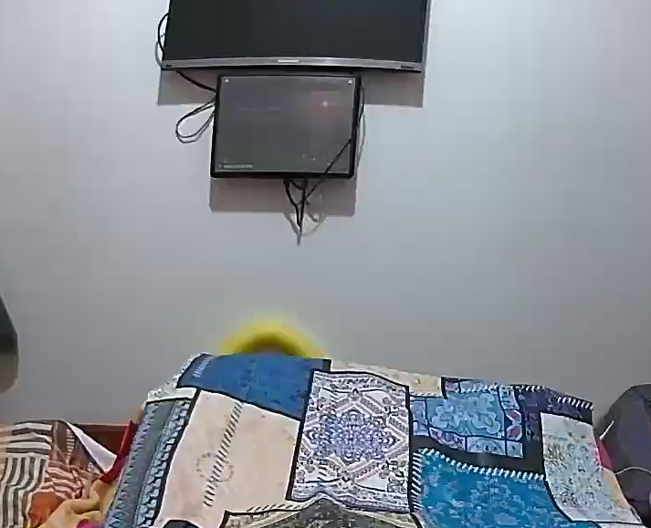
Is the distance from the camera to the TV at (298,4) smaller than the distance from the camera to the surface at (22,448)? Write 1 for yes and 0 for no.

0

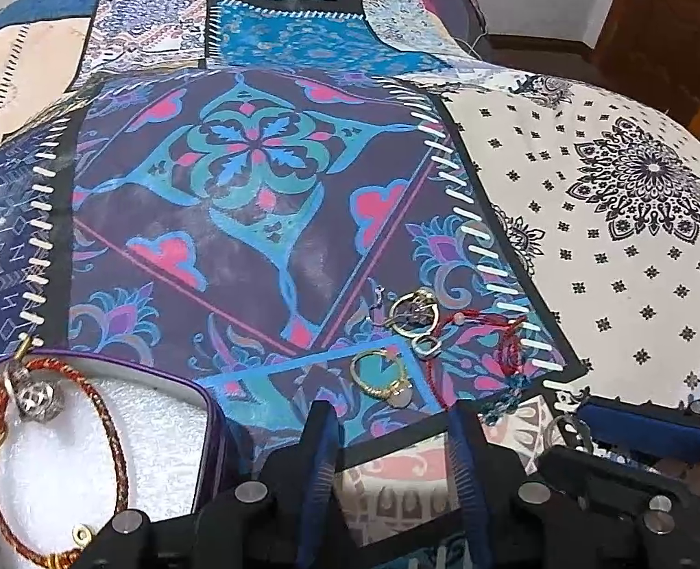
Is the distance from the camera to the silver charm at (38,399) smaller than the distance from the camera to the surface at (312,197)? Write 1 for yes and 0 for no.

1

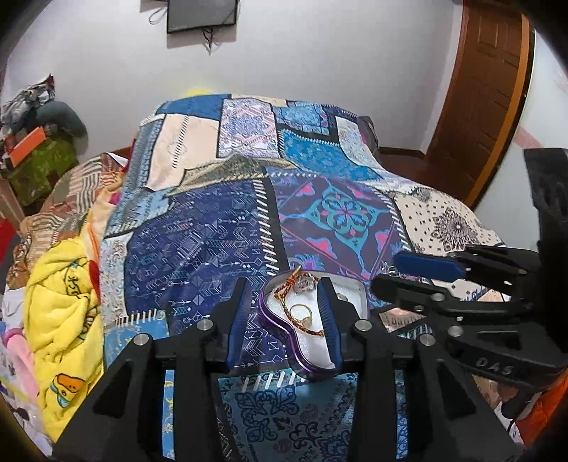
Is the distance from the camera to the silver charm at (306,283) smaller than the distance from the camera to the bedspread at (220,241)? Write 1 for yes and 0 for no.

1

